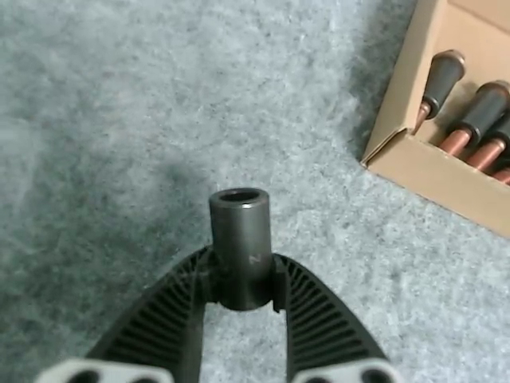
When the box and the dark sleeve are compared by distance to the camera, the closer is the dark sleeve.
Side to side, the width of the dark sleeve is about 1.7 centimetres.
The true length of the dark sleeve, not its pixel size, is 3.7 centimetres.
